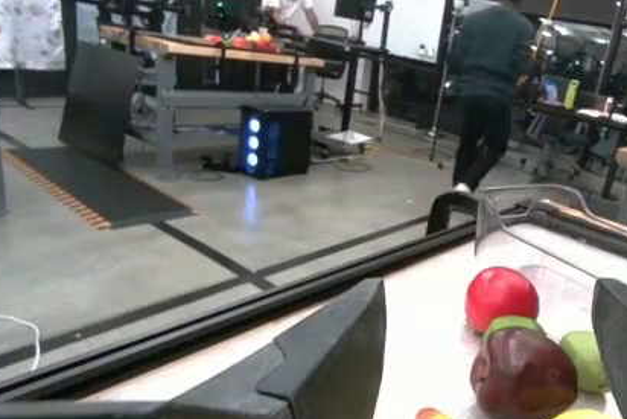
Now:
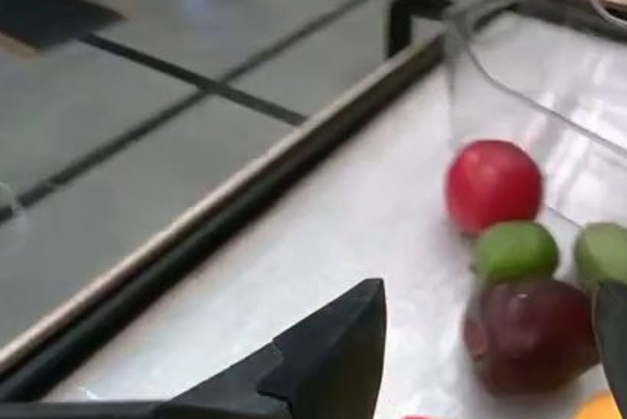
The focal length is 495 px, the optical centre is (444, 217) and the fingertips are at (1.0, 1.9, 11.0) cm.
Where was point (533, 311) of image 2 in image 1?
[525, 346]
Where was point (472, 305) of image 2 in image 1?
[481, 349]
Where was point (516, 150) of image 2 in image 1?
[522, 276]
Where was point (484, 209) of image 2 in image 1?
[494, 307]
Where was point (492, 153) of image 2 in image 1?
[504, 273]
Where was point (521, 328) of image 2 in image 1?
[516, 355]
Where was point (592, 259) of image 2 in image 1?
[572, 348]
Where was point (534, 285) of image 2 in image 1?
[527, 332]
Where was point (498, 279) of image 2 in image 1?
[500, 329]
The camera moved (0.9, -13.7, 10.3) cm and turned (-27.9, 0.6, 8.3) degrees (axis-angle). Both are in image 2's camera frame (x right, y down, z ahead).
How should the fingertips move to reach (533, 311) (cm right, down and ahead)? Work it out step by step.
Same point in image 1: (525, 346)
Lens distortion: small
With the camera's turn undone = (525, 346) rotated by (27.9, -0.6, -8.3) degrees = (520, 88)
Parallax in y = 88 − 311 = -223 px
Pixels from centre = 88 − 217 = -129 px
Depth = (focal length × move down − pixels from centre × move ahead) / parallax = (495 × (-13.7) − (-129) × 10.3) / (-223) = (-6781.5 − (-1328.7)) / (-223) = -5452.8 / (-223) = 24.5 cm
Right of the camera = (x − centre x) × depth / focal length = (533 − 444) × 24.5 / 495 = 4.4 cm
Down from the camera = (y − centre y) × depth / focal length = (311 − 217) × 24.5 / 495 = 4.7 cm
Offset = (right, down, depth) − fingertips = (4.4, 4.7, 24.5) − (1.0, 1.9, 11.0) = (3.4, 2.8, 13.5) cm
Is that point where the fingertips would close? no
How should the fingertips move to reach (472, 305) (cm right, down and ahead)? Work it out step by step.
Same point in image 1: (481, 349)
Lens distortion: small
With the camera's turn undone = (481, 349) rotated by (27.9, -0.6, -8.3) degrees = (476, 97)
Parallax in y = 97 − 305 = -208 px
Pixels from centre = 97 − 217 = -120 px
Depth = (focal length × move down − pixels from centre × move ahead) / parallax = (495 × (-13.7) − (-120) × 10.3) / (-208) = (-6781.5 − (-1236)) / (-208) = -5545.5 / (-208) = 26.7 cm
Right of the camera = (x − centre x) × depth / focal length = (472 − 444) × 26.7 / 495 = 1.5 cm
Down from the camera = (y − centre y) × depth / focal length = (305 − 217) × 26.7 / 495 = 4.7 cm
Offset = (right, down, depth) − fingertips = (1.5, 4.7, 26.7) − (1.0, 1.9, 11.0) = (0.5, 2.8, 15.7) cm
Is that point where the fingertips would close? no
